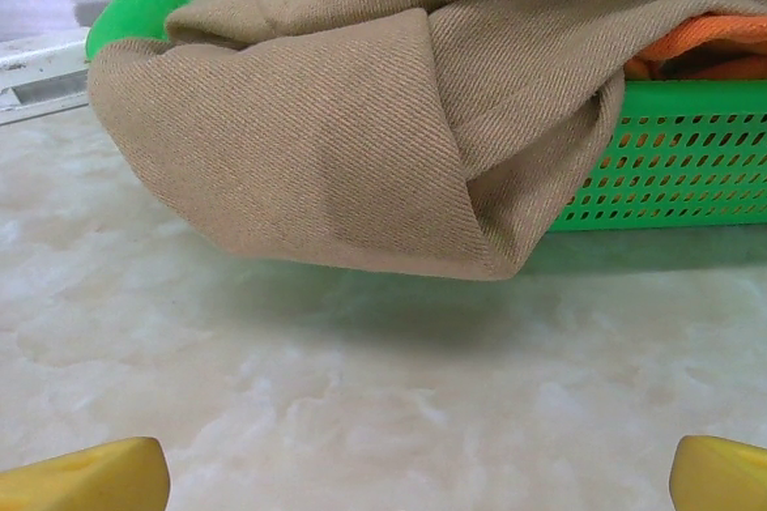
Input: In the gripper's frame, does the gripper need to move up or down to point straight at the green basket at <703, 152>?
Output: For pointing at the green basket at <703, 152>, the required vertical shift in the gripper's frame is up.
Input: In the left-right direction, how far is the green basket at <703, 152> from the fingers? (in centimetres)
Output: It comes to 11.7 centimetres to the right.
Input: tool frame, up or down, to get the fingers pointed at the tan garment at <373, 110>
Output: For pointing at the tan garment at <373, 110>, the required vertical shift in gripper coordinates is up.
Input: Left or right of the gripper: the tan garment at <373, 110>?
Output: That's left.
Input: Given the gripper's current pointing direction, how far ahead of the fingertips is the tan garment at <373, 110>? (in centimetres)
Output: 7.4 centimetres in the pointing direction.
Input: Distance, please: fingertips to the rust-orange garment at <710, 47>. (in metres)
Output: 0.164 metres away.
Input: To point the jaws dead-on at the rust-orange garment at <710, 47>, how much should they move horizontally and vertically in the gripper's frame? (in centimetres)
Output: Shift 9.7 centimetres to the right and 6.5 centimetres up.
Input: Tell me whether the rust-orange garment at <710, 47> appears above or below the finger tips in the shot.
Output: The rust-orange garment at <710, 47> appears above the finger tips in the shot.
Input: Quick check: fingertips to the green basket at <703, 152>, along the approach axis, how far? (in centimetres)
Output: About 14.1 centimetres.
